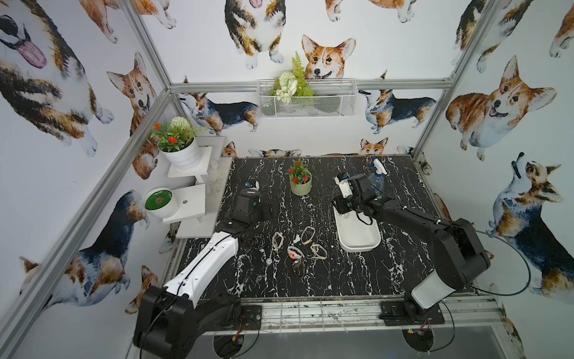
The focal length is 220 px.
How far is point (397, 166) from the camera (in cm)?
120.3
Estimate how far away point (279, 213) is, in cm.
101.8
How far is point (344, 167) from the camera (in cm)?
120.1
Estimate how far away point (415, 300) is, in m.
0.65
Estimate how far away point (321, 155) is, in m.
1.28
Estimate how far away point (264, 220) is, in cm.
77.1
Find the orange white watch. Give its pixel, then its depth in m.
(294, 253), 0.868 m
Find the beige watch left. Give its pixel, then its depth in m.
(274, 244), 0.915 m
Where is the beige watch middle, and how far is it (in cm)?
(307, 234), 94.8 cm
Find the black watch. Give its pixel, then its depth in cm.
(299, 266), 86.7 cm
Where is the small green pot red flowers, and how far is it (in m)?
(300, 177), 1.002 m
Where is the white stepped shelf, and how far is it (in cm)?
(210, 149), 95.9 cm
